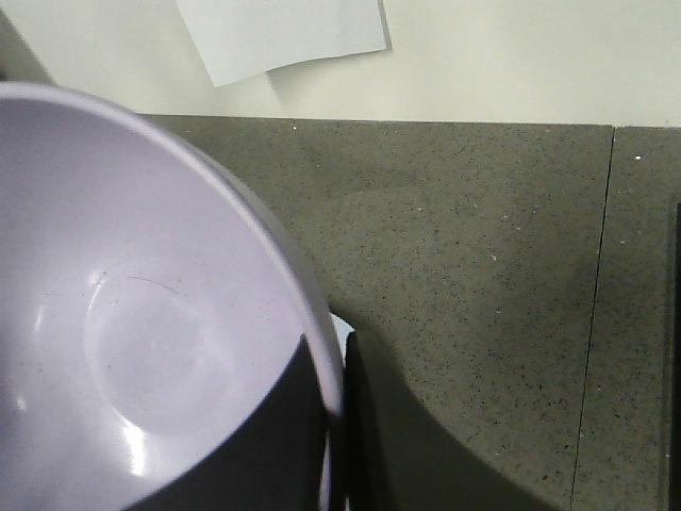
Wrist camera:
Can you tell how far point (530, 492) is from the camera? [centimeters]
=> roughly 39.0 centimeters
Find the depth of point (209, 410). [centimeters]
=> roughly 14.8 centimeters
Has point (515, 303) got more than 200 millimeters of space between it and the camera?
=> yes
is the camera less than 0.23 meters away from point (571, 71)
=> no
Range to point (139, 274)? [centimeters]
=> roughly 14.7 centimeters
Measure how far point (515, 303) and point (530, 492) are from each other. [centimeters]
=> roughly 15.8 centimeters
